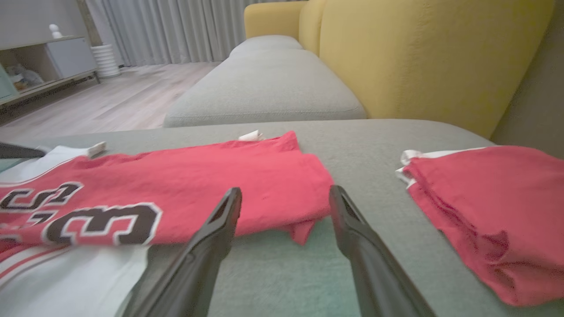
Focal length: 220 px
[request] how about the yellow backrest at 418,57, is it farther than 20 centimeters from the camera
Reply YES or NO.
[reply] YES
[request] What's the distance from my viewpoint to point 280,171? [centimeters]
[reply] 20.1 centimeters
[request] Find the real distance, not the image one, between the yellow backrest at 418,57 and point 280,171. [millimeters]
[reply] 443 millimeters
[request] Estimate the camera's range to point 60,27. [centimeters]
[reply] 217.1 centimeters
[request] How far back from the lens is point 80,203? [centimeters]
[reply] 17.5 centimeters
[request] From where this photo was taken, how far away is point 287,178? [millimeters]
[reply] 190 millimeters
